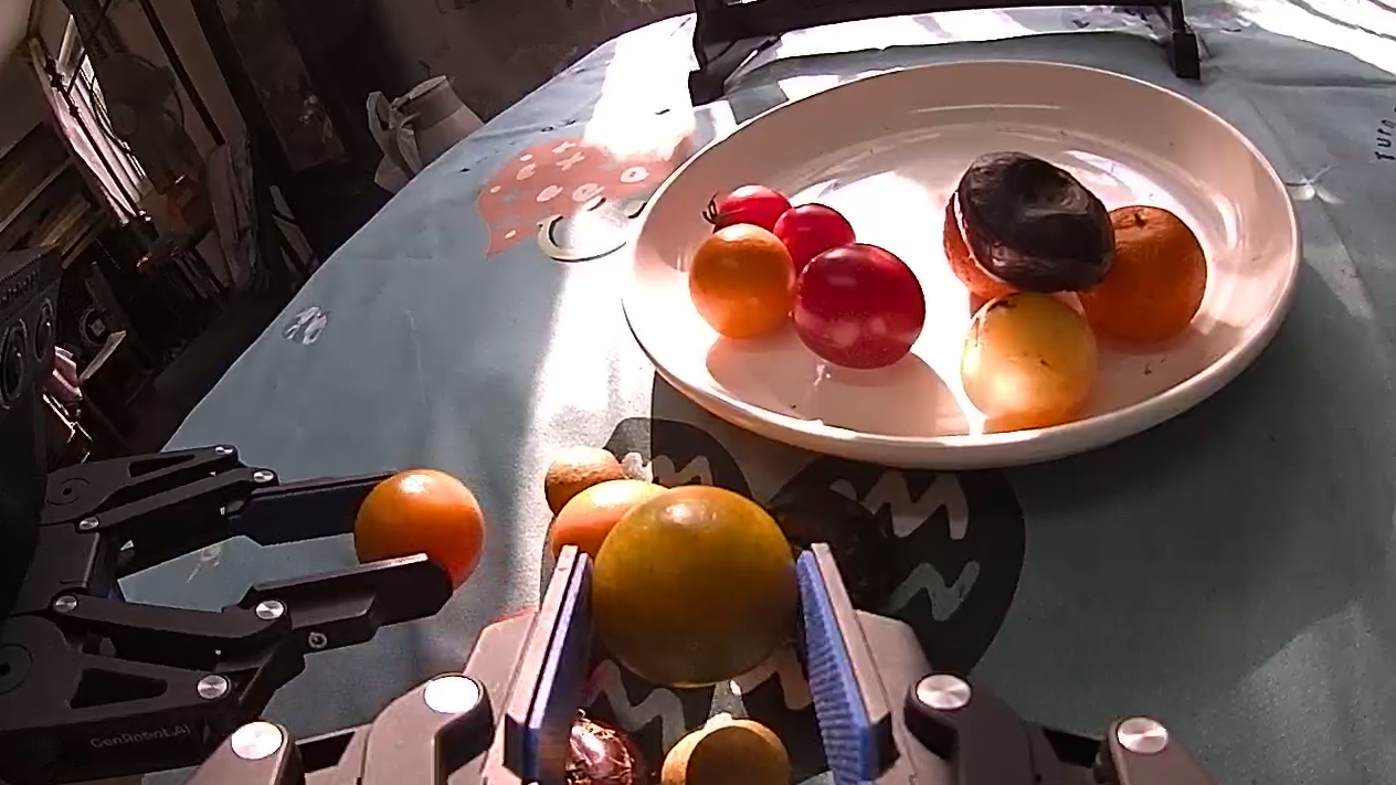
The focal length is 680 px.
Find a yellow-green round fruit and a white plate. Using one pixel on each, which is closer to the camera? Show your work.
Yellow-green round fruit: at (694, 569), depth ≈ 10.8 cm
White plate: at (1095, 114), depth ≈ 25.9 cm
Depths: 10.8 < 25.9
Closer to the camera: yellow-green round fruit
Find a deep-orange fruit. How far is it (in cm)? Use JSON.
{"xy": [415, 511], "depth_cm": 16.8}
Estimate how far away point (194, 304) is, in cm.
260.6
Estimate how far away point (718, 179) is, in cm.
30.7
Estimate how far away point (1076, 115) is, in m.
0.266
